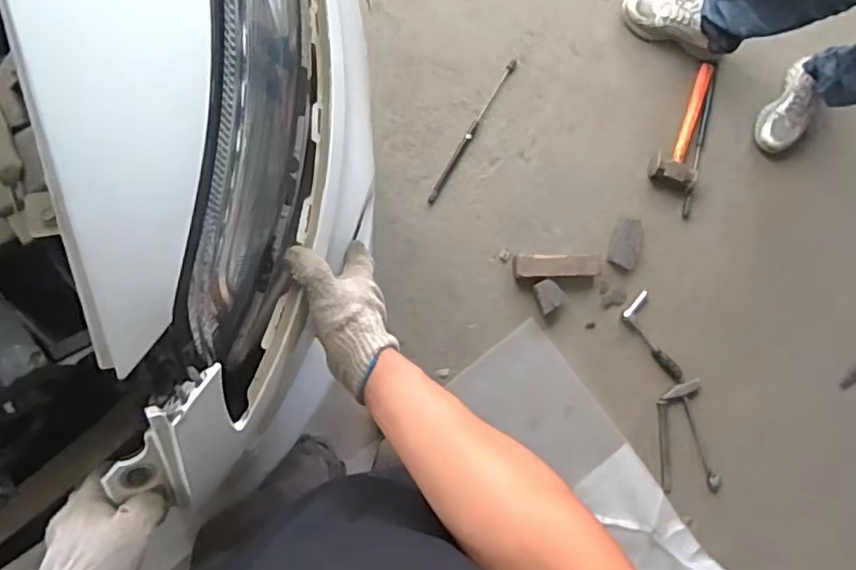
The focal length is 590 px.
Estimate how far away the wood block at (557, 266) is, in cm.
133.8
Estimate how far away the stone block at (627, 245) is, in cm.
138.3
